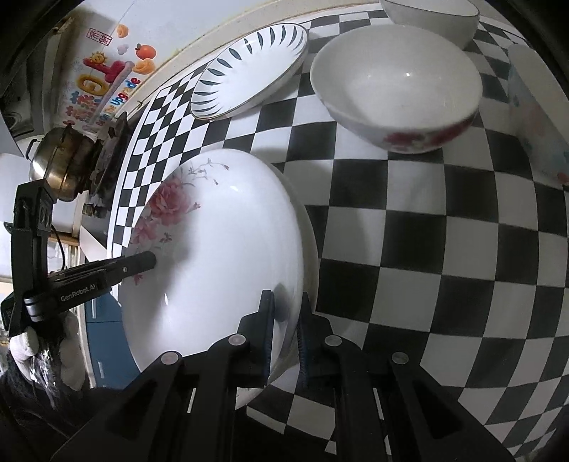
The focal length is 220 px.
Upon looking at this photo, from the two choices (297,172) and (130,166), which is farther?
(130,166)

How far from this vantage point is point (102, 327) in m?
0.87

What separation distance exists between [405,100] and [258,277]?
0.629 ft

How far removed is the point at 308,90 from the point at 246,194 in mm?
131

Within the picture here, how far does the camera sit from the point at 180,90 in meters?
0.35

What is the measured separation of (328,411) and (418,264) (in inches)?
5.35

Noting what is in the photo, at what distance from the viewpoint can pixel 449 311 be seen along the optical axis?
10.9 centimetres

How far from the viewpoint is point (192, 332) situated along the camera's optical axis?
188 millimetres

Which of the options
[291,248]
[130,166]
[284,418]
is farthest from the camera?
[130,166]

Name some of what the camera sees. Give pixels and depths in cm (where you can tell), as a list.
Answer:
- checkered mat [426, 248]: 12.4 cm
- steel pot [57, 164]

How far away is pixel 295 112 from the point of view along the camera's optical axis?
190mm

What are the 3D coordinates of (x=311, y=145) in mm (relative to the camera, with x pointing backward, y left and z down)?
(-176, -25, -82)

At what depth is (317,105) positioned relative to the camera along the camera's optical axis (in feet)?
0.59

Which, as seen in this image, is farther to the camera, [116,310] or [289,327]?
[116,310]

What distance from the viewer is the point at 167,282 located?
218 millimetres

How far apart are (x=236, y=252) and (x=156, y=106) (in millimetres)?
479

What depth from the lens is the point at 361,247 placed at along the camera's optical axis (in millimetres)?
147

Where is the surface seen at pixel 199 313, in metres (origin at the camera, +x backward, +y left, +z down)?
(-0.189, 0.078, 0.069)
